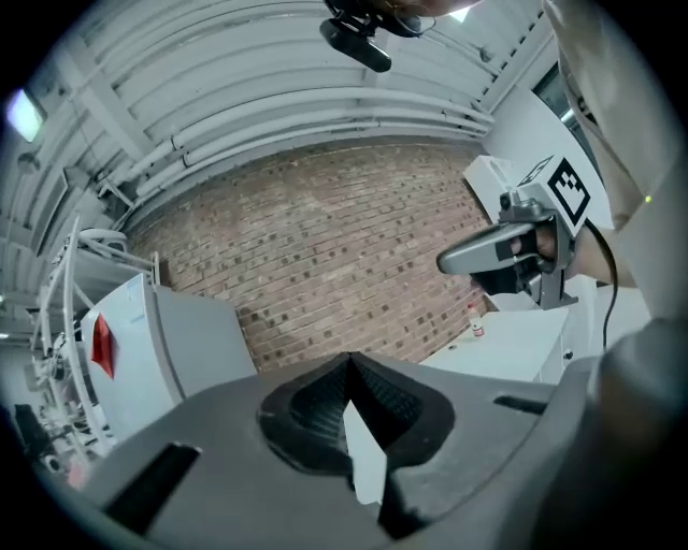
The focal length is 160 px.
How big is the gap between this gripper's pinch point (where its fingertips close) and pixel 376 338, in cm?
87.6

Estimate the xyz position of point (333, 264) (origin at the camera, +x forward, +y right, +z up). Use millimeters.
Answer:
(959, -62, 52)

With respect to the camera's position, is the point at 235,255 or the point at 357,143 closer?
the point at 235,255

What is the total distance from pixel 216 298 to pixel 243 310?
200 mm

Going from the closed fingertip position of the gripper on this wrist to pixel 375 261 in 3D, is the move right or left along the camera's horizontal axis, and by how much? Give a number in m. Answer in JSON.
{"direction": "right", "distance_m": 0.188}

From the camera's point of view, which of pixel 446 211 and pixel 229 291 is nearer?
pixel 229 291

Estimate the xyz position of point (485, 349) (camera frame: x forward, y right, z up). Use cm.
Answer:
(65.7, 74.9, -40.5)

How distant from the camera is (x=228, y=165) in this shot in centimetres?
101.8

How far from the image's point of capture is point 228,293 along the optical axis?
844 mm

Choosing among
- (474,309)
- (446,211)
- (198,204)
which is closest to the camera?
(474,309)

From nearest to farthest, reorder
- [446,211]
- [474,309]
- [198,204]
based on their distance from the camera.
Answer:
[474,309] → [198,204] → [446,211]

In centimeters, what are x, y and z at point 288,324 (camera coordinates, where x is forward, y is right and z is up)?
(85.7, -30.9, -28.7)

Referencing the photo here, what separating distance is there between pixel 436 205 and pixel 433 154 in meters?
0.72

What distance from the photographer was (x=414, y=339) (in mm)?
926

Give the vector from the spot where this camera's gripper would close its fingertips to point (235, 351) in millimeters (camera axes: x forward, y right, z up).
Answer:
(509, -500, -304)

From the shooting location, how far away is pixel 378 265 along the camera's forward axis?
0.99m

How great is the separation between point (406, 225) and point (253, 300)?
1.11m

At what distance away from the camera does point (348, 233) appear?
39.88 inches

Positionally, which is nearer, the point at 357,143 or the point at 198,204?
the point at 198,204

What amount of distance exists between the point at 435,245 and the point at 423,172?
0.72m

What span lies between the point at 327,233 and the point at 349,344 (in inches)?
26.63

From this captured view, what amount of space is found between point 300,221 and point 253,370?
0.89 m

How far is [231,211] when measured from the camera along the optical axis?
0.95 m

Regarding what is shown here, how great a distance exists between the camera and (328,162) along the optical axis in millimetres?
1122

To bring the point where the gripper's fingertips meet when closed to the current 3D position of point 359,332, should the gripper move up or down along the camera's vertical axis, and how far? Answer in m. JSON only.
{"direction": "down", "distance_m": 0.285}

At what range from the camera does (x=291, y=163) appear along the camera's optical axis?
1.08m

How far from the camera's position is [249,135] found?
2.693ft
